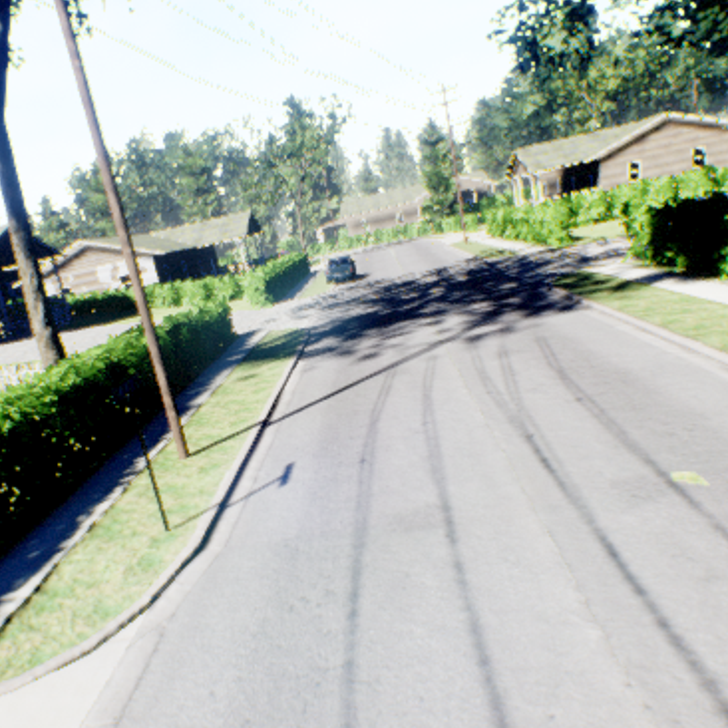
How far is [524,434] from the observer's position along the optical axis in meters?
10.5

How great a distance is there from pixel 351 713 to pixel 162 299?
44365 mm

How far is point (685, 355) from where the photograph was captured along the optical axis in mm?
13159

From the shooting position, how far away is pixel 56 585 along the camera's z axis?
25.8 ft

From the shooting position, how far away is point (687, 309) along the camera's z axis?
53.7 feet

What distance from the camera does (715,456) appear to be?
862cm

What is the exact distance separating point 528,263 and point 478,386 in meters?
19.9

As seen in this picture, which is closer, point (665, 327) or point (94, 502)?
point (94, 502)

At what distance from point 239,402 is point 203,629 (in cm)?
939

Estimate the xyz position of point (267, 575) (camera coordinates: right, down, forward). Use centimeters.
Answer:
(-118, 255, 743)

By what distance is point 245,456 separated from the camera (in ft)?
38.2

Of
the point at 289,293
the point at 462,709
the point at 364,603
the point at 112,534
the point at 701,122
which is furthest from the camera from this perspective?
the point at 701,122

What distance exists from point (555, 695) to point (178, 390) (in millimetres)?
15841

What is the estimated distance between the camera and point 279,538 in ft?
27.5

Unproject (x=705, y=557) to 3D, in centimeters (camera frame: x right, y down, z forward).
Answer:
(328, 191, 647)

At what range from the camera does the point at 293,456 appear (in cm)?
1144

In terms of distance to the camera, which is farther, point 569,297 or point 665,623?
point 569,297

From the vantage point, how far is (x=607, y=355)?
14.1 metres

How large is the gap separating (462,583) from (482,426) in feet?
15.7

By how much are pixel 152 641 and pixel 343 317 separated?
69.7 feet

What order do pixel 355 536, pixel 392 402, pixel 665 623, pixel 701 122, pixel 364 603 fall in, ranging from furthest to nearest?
pixel 701 122 > pixel 392 402 > pixel 355 536 > pixel 364 603 > pixel 665 623

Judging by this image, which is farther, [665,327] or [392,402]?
[665,327]

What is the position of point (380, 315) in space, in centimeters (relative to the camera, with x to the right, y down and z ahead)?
(54, -187, 2561)
